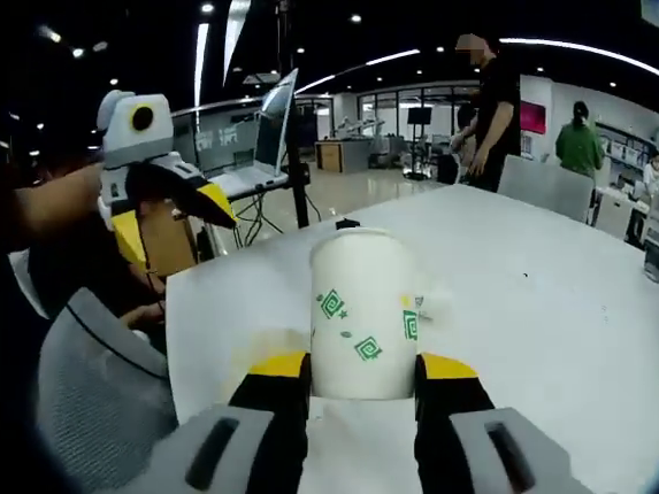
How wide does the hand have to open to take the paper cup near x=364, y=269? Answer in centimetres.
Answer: I'd put it at 5.0 centimetres.
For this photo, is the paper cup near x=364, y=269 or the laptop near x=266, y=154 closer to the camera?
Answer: The paper cup is closer.
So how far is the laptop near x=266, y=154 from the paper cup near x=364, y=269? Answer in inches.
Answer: Straight line: 22.6 inches.
